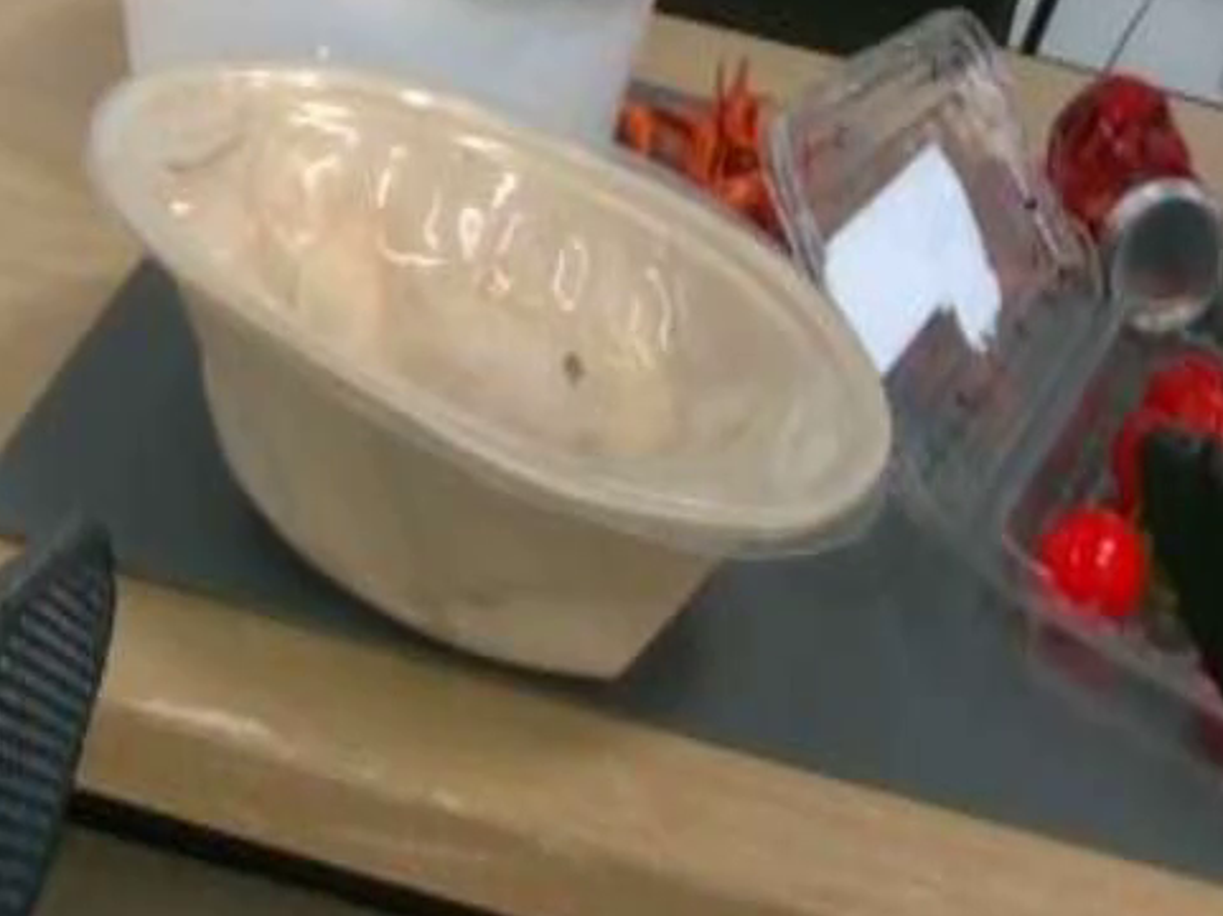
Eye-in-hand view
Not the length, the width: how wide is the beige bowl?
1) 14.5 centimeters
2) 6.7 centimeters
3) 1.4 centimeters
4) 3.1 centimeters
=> 1) 14.5 centimeters
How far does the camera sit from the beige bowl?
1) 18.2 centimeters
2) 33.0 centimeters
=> 2) 33.0 centimeters
